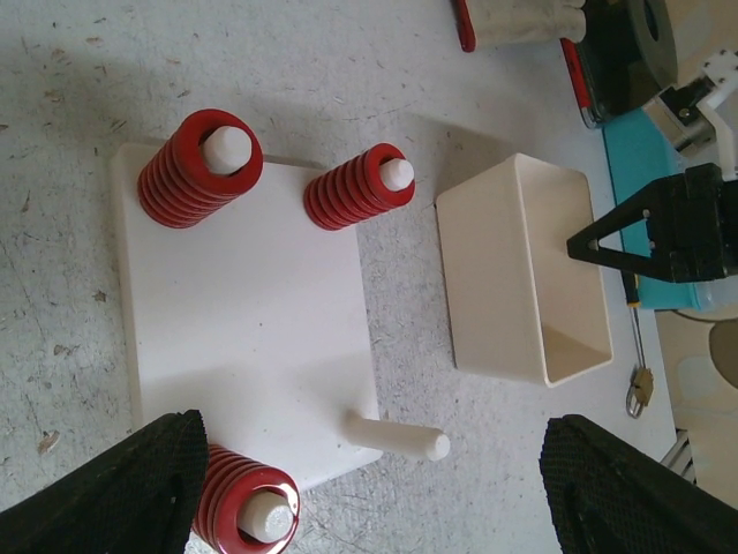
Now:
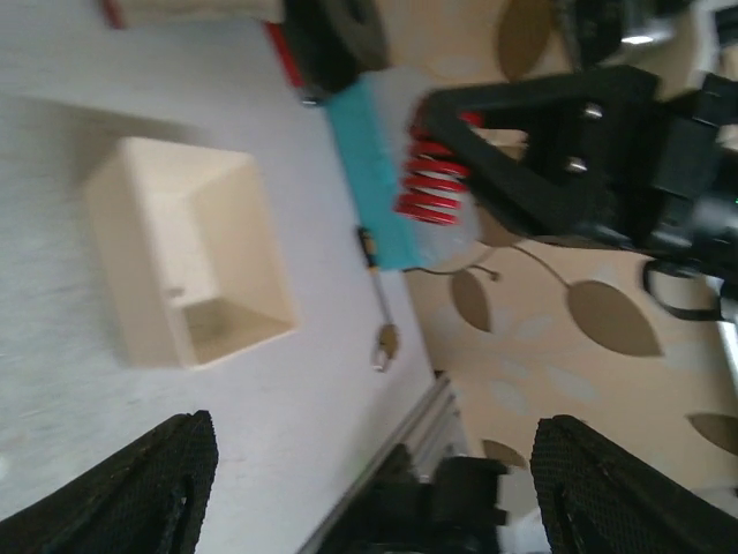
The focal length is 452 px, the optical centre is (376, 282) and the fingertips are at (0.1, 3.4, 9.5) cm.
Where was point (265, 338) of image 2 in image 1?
[595, 366]
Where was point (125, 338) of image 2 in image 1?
[453, 339]
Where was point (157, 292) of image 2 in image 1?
[530, 304]
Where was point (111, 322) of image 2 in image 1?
[445, 322]
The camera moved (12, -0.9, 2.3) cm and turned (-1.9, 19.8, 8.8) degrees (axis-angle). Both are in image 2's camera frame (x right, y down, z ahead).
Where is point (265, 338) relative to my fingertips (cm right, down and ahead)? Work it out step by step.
In image 1: (595, 366)
Lens distortion: small
Without the rotation = (595, 366) rotated by (1.9, -19.8, -8.8) degrees = (432, 323)
Shift in x = 432 - 265 = 167 px
Pixels from centre = 432 - 376 = 56 px
Depth = (focal length × move right - pixels from centre × move ahead) / shift = (452 × 12 - 56 × 2.3) / 167 = (5424 - 128.8) / 167 = 5295.2 / 167 = 31.7 cm
Right of the camera = (x - centre x) × depth / focal length = (265 - 376) × 31.7 / 452 = -7.8 cm
Down from the camera = (y - centre y) × depth / focal length = (338 - 282) × 31.7 / 452 = 3.9 cm
From the fingertips = (right, down, depth) - fingertips = (-7.8, 3.9, 31.7) - (0.1, 3.4, 9.5) = (-7.9, 0.5, 22.2) cm
Would the fingertips close on that exact spot? no
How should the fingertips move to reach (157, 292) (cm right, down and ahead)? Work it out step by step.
In image 1: (530, 304)
Lens distortion: small
Without the rotation = (530, 304) rotated by (1.9, -19.8, -8.8) degrees = (369, 277)
Shift in x = 369 - 157 = 212 px
Pixels from centre = 369 - 376 = -7 px
Depth = (focal length × move right - pixels from centre × move ahead) / shift = (452 × 12 - (-7) × 2.3) / 212 = (5424 - (-16.1)) / 212 = 5440.1 / 212 = 25.7 cm
Right of the camera ≈ -12.6 cm
Down from the camera ≈ 0.6 cm
From the fingertips = (right, down, depth) - fingertips = (-12.6, 0.6, 25.7) - (0.1, 3.4, 9.5) = (-12.7, -2.8, 16.2) cm
Would the fingertips close on that exact spot? no
